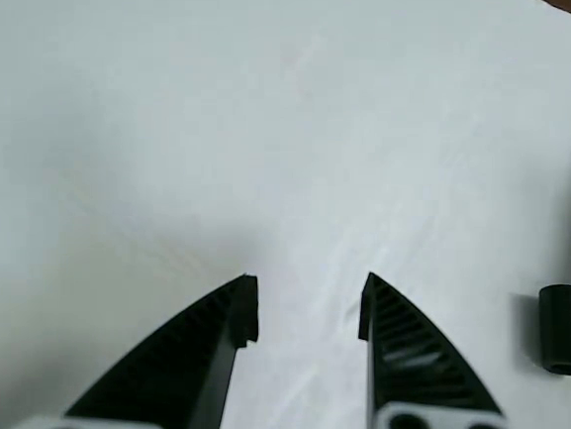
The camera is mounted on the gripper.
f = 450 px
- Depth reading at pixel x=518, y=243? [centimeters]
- 22.4 centimeters
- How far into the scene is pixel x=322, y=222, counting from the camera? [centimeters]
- 21.7 centimeters
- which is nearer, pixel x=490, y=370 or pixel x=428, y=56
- Pixel x=490, y=370
